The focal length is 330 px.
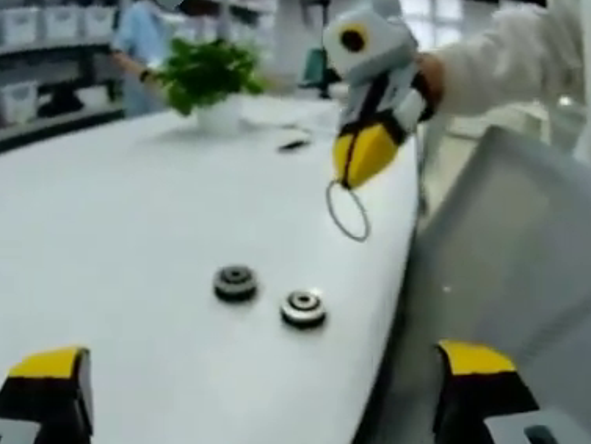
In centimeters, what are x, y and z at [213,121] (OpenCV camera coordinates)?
(-24.3, -30.2, 95.2)

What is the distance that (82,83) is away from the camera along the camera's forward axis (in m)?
2.332

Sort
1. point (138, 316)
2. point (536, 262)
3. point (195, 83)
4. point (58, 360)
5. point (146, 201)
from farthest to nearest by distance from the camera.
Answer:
point (195, 83), point (146, 201), point (138, 316), point (536, 262), point (58, 360)

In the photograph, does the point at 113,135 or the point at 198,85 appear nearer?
the point at 198,85

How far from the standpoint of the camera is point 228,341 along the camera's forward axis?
0.266 m

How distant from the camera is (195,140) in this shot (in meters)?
0.918

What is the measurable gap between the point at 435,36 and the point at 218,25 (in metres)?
3.201

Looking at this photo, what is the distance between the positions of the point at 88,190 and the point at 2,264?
269 mm

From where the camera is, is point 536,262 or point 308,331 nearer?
point 536,262

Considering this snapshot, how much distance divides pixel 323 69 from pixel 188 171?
1.775 metres

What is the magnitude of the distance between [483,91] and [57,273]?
52.6cm

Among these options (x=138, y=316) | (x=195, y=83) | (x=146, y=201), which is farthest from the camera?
(x=195, y=83)

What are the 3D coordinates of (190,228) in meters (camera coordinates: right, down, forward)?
(-0.143, 0.010, 0.440)

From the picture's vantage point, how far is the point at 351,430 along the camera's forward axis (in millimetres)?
196

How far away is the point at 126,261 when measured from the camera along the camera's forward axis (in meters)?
0.354

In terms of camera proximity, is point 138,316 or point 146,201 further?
point 146,201

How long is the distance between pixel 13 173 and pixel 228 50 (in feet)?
2.312

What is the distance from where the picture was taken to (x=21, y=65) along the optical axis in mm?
1726

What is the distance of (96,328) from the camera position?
0.831 feet

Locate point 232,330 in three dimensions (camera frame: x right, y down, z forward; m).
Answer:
(-0.053, 0.095, 0.278)

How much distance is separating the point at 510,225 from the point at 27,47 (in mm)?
2388

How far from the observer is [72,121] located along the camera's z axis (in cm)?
225.7

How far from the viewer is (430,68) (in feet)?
0.934
